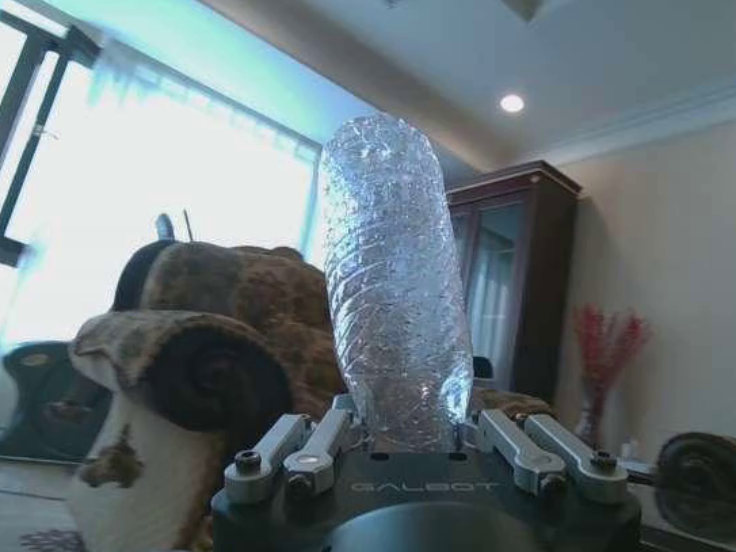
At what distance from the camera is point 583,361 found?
2.668 meters

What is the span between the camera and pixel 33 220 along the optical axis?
9.694 ft

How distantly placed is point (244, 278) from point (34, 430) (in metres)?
1.322

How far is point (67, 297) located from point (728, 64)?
370.5cm

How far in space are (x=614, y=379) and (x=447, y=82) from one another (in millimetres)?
1949

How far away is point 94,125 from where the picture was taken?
3.185m

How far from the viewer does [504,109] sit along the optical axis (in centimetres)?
335.7

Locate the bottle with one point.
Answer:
(395, 294)

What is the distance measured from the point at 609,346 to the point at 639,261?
0.509m

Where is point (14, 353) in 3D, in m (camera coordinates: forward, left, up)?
(2.233, 1.483, -0.325)

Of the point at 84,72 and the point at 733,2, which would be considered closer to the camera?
the point at 733,2

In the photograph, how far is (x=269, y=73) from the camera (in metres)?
3.211

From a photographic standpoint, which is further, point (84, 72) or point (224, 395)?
point (84, 72)

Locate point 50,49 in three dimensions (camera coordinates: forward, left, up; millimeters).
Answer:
(3210, 1898, 1357)

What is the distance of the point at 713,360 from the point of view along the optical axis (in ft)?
7.743

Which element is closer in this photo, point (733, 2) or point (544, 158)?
point (733, 2)

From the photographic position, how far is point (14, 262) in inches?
118.85

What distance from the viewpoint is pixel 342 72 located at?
3109 millimetres
